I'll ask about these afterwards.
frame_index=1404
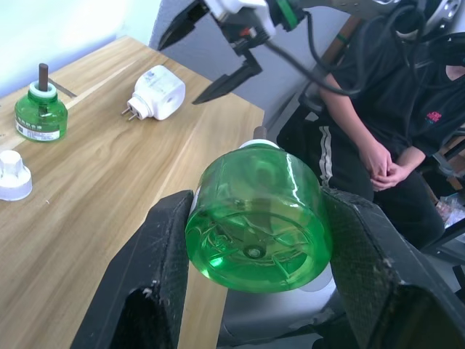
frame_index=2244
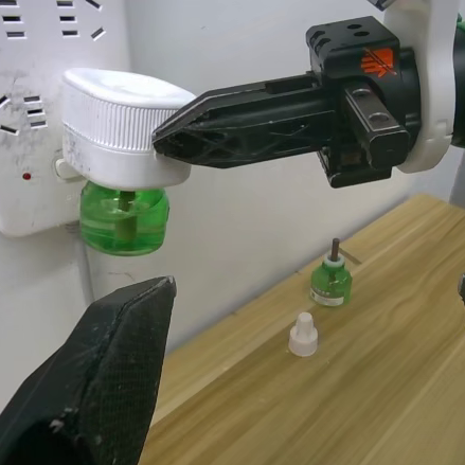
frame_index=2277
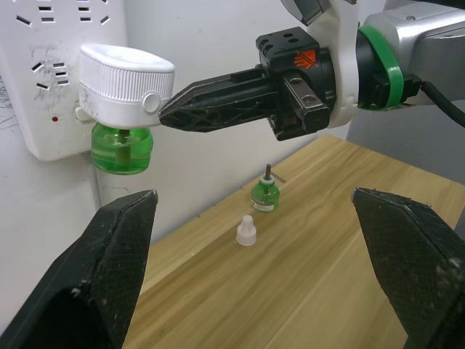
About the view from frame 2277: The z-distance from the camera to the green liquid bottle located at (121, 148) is 20.5 cm.
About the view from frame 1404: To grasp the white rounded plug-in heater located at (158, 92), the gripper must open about 6.4 cm.
